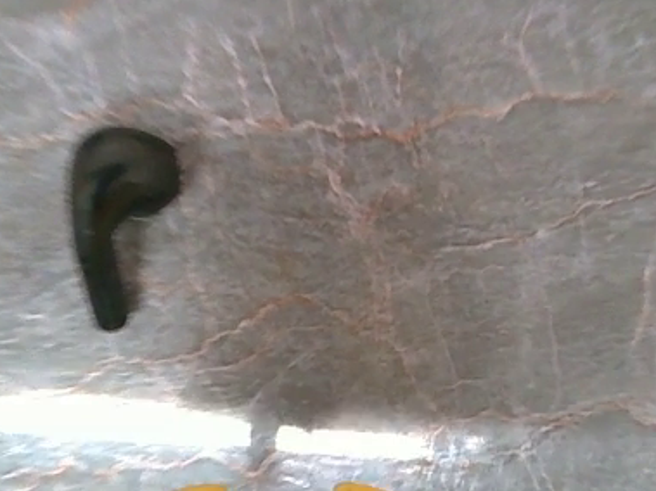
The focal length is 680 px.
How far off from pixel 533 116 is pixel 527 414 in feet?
0.159

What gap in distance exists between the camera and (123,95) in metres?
0.103

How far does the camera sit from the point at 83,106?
0.103m

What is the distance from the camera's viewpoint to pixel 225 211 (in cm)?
10.6

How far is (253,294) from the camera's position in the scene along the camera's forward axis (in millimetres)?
109

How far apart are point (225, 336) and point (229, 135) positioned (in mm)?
33

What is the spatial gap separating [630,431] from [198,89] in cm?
8.9

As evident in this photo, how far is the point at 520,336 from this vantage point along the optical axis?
0.111 metres

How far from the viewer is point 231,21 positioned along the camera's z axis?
0.100 meters

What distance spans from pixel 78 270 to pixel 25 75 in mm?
32

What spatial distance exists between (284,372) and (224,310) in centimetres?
1.5

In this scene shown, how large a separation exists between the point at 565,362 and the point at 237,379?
0.054 meters

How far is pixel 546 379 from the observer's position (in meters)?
0.112

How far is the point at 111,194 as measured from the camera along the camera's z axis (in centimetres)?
9.6

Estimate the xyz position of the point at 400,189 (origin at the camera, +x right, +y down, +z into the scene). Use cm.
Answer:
(1.1, -0.9, 10.6)

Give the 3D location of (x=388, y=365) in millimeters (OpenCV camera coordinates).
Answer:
(10, 20, 112)

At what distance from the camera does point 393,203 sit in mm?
106

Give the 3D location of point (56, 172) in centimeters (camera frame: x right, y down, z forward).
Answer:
(-4.3, -1.2, 10.5)
